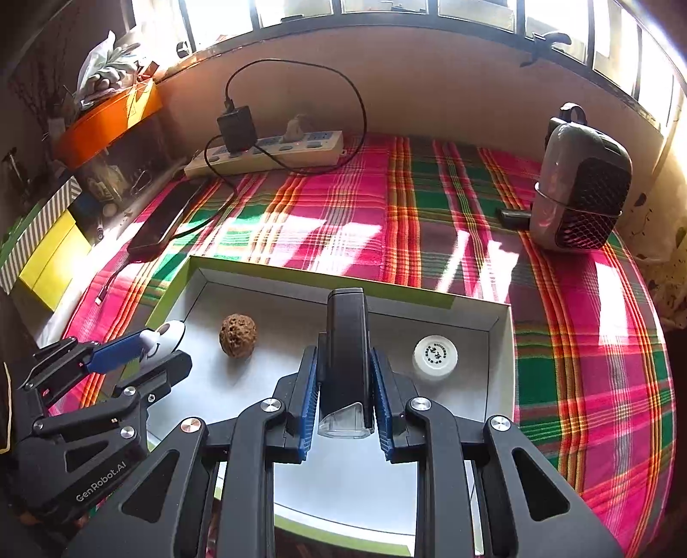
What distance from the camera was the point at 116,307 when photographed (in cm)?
21.6

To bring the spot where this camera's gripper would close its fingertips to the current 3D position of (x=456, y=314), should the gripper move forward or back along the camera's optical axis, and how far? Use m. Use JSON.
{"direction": "forward", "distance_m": 0.030}

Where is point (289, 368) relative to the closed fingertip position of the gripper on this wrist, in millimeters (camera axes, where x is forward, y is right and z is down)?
(37, -36, 16)

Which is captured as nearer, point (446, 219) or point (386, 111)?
point (446, 219)

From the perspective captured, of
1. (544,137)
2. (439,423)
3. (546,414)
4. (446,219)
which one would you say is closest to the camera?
(439,423)

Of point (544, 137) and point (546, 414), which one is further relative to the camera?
point (544, 137)

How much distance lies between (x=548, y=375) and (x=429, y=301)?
0.366ft

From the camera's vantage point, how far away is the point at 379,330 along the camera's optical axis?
0.576 ft

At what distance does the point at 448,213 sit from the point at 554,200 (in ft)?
0.366

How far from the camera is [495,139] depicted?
33.3 cm

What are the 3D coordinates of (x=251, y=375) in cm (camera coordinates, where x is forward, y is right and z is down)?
(16.5, -6.1, 5.9)

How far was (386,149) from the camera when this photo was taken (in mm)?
345

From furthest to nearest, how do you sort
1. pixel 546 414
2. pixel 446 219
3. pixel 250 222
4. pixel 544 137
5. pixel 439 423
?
1. pixel 544 137
2. pixel 250 222
3. pixel 446 219
4. pixel 546 414
5. pixel 439 423

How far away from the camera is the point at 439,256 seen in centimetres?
21.4

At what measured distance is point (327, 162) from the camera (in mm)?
318

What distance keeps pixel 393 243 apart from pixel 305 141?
0.215 meters

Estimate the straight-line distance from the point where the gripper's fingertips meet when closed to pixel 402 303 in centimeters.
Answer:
5.9

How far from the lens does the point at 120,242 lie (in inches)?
11.42

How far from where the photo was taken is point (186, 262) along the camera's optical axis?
188 millimetres

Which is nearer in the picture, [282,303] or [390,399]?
[390,399]

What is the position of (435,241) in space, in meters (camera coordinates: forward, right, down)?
(0.224, 0.084, -0.042)

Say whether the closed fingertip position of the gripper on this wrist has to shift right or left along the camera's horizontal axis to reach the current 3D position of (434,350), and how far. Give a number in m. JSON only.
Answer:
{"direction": "right", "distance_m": 0.053}

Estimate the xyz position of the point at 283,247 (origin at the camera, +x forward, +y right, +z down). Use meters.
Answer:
(0.233, -0.053, -0.036)

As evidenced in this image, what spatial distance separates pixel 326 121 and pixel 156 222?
31.0 centimetres

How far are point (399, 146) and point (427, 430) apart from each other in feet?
1.275

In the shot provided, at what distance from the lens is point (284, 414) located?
7.6 cm

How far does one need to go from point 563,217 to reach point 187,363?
307mm
